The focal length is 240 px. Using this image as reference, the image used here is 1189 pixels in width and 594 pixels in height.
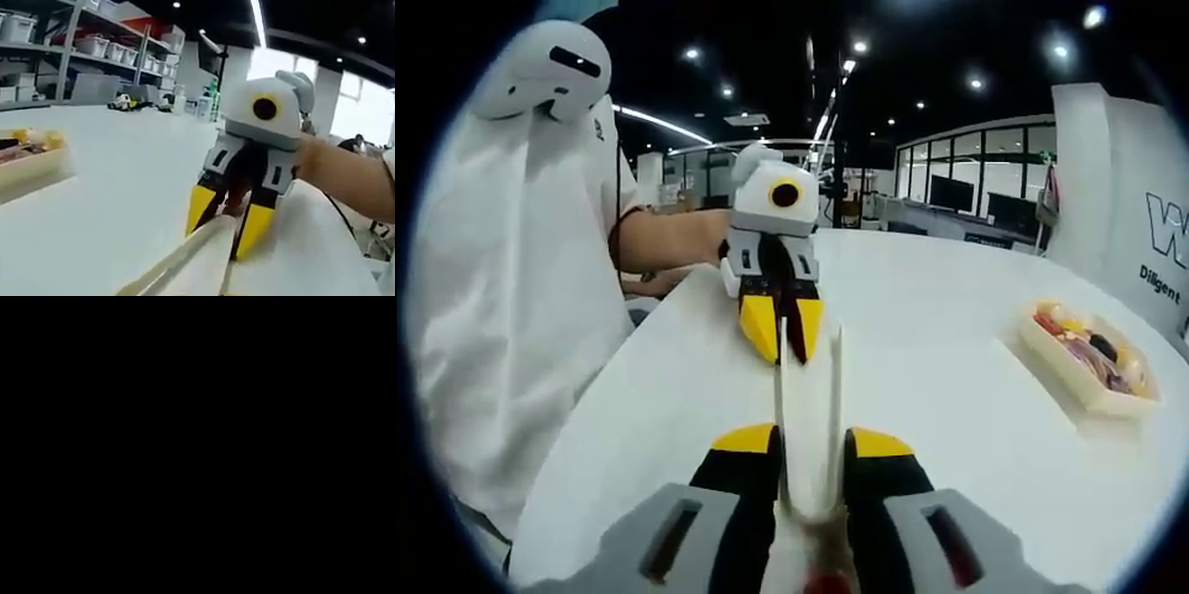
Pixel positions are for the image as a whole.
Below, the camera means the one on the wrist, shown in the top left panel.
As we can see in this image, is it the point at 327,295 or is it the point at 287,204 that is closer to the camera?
the point at 327,295

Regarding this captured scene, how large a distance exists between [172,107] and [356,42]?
3.987 meters

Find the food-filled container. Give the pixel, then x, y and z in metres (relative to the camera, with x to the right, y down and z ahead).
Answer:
[2,159], at (-0.229, 0.000, 0.209)

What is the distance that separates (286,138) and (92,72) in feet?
10.309

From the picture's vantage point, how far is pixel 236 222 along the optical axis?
218mm

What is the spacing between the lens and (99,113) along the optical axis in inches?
37.16

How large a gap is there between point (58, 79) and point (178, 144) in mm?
2109

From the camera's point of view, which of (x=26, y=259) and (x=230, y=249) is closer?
(x=26, y=259)

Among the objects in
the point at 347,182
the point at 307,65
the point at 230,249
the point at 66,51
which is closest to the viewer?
the point at 230,249

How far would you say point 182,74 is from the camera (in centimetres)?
510.9

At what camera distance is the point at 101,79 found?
2171 mm

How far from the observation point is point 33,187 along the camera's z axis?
20.9 cm

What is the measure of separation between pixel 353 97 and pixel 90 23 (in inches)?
198.87

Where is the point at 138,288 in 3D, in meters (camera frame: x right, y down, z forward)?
(-0.030, 0.068, 0.099)

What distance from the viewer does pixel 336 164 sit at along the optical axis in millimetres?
288

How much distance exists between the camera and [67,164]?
29.3 centimetres

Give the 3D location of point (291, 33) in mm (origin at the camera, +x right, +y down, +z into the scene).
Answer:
(1797, -2345, 4044)

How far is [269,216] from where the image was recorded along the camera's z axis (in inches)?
6.91
